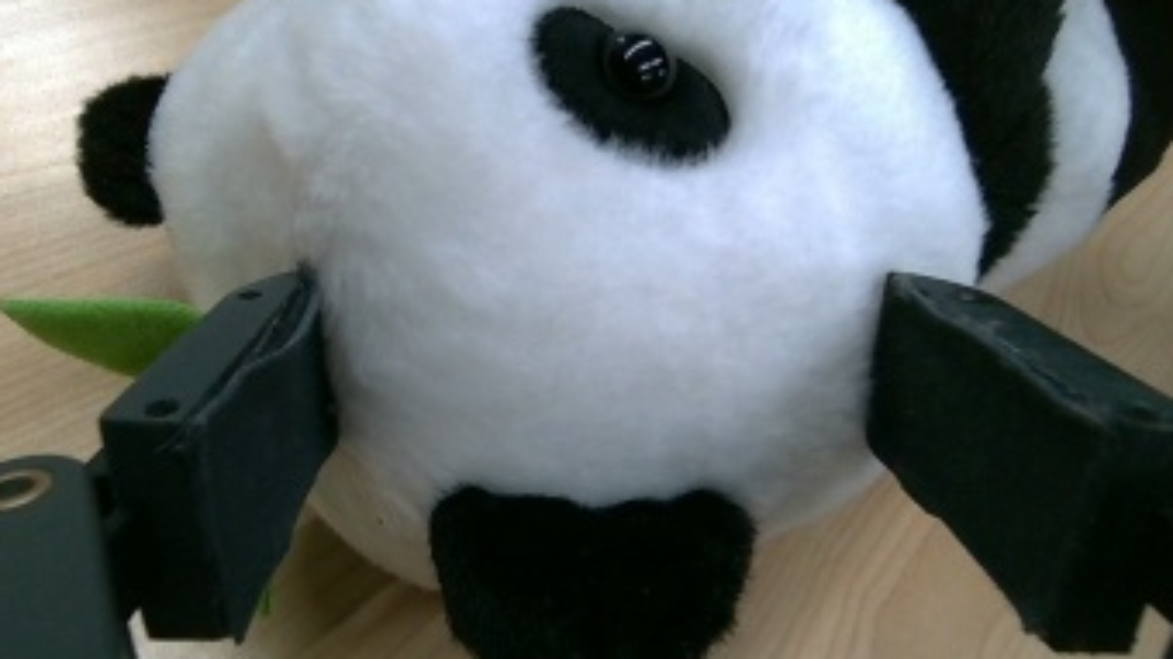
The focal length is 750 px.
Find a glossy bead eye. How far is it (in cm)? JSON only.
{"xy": [639, 60], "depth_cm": 10.0}
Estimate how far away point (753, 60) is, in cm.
10.0
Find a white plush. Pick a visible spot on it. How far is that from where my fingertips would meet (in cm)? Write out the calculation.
Where the fingertips would meet: pixel (591, 320), depth ≈ 11.2 cm
White plush: pixel (602, 308), depth ≈ 8.7 cm
Forward = object depth - fingertip depth = 8.7 - 11.2 = -2.5 cm
Right of the fingertips ≈ -0.1 cm
Down from the fingertips ≈ -0.2 cm
Total distance = √(forward² + right² + down²) = √((-2.5)² + (-0.1)² + (-0.2)²) = 2.5 cm
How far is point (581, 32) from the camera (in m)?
0.101
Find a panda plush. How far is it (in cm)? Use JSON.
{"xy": [598, 122], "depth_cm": 9.7}
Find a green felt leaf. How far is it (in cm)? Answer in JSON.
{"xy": [139, 332], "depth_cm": 11.5}
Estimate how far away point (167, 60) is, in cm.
21.4
